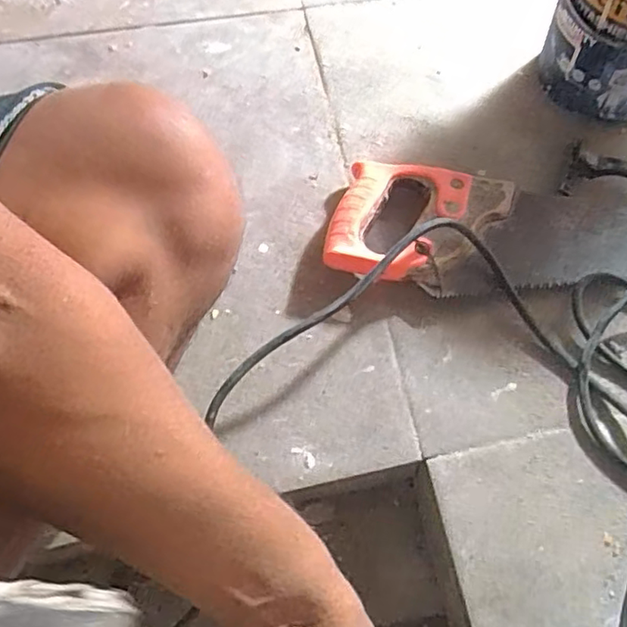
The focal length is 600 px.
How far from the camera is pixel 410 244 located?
1.556 feet

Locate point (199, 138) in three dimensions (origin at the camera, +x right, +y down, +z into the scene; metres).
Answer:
(-0.068, -0.105, 0.356)

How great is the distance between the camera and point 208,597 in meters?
0.343

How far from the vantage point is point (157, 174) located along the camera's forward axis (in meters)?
0.337

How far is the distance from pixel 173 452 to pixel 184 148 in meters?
0.168

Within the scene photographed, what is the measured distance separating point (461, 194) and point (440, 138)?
0.306ft

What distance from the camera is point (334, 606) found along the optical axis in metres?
0.360

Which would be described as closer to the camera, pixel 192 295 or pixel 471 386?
pixel 192 295

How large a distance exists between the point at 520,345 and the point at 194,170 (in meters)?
0.287

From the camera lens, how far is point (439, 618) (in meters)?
0.491

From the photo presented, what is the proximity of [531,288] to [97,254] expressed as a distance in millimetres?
333

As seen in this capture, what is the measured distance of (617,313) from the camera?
46.8cm

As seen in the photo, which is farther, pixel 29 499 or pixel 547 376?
pixel 547 376

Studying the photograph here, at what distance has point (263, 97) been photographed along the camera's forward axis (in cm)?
59.5

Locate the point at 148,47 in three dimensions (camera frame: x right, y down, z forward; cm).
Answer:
(-17.3, -28.2, 62.7)

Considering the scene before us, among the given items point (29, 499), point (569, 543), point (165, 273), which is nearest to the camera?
point (29, 499)

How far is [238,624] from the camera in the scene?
0.351 meters

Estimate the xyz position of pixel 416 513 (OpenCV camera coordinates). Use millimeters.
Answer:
(88, 166, 509)

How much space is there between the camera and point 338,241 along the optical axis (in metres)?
0.481

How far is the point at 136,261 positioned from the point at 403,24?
46.6 cm

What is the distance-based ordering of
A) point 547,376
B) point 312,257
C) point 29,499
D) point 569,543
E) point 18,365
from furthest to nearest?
point 312,257 → point 547,376 → point 569,543 → point 29,499 → point 18,365

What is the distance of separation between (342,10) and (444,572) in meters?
0.578

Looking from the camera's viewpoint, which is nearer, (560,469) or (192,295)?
(192,295)
